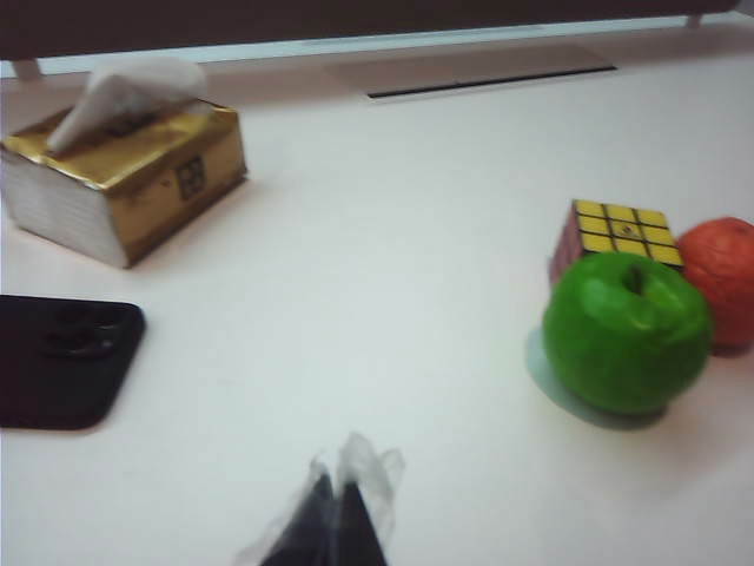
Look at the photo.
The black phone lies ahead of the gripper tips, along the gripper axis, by sixteen centimetres.
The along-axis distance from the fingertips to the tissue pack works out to twenty-three centimetres.
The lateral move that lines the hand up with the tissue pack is fifteen centimetres left.
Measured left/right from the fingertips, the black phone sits sixteen centimetres left.
